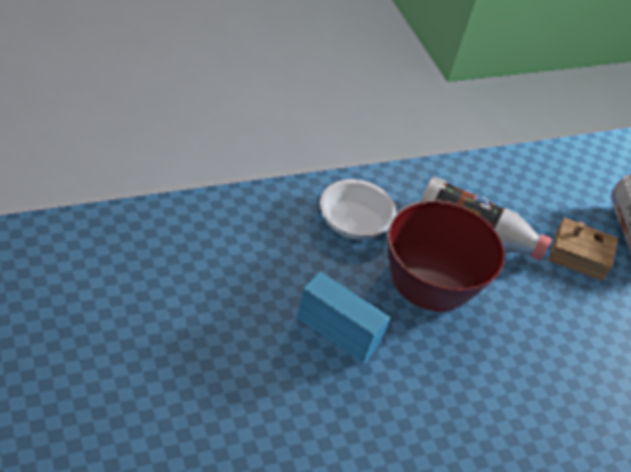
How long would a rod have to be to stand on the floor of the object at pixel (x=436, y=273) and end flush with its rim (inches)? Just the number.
2

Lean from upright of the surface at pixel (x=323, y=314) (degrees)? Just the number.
1

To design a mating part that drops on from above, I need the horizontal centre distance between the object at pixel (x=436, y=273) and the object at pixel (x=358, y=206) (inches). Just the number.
5

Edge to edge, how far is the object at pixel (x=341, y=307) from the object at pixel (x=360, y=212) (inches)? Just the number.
4

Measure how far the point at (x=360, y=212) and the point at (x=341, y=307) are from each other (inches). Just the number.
8

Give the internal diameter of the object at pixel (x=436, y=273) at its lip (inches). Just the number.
5

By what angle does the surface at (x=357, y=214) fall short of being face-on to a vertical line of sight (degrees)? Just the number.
0

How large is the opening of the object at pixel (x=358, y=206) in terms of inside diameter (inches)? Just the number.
3

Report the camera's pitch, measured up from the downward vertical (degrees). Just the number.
44

